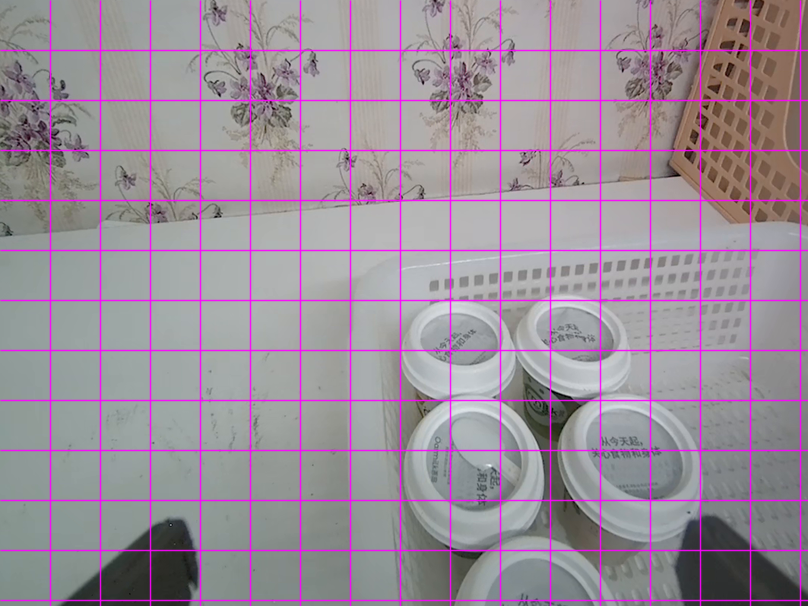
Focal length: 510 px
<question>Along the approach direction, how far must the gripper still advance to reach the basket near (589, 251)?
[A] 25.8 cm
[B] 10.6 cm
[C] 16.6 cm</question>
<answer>A</answer>
